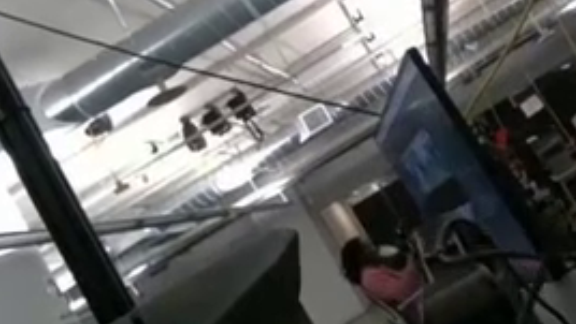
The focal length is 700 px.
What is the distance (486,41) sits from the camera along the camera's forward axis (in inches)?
202.82

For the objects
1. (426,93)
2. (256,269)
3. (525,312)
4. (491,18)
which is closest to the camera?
(256,269)

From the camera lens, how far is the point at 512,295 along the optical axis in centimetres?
52.2

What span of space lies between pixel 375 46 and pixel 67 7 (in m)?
2.323

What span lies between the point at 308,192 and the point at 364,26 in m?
1.321

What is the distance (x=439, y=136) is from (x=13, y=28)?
295.9 centimetres

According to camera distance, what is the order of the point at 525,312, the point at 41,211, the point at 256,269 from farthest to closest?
1. the point at 41,211
2. the point at 525,312
3. the point at 256,269

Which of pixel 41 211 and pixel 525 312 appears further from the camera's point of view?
pixel 41 211

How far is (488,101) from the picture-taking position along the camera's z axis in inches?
200.95

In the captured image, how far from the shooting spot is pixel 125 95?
389.7 cm

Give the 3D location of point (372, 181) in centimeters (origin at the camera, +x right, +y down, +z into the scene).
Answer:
(66.0, 14.8, 532.6)

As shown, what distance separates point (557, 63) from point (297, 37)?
77.33 inches

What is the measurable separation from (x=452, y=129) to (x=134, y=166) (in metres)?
4.243

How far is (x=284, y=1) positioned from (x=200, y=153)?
1892mm

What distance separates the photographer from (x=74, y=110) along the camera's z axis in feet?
12.653

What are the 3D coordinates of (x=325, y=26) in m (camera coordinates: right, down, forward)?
(0.292, -1.004, 5.204)

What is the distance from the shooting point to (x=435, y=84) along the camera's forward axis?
111.9 centimetres

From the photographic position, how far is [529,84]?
16.603ft

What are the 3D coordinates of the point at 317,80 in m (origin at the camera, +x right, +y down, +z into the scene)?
(0.239, -0.628, 5.417)

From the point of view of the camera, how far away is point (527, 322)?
516 mm

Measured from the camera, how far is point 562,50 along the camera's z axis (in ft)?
16.538

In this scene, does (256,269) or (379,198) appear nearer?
(256,269)

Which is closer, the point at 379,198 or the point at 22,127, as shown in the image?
the point at 22,127
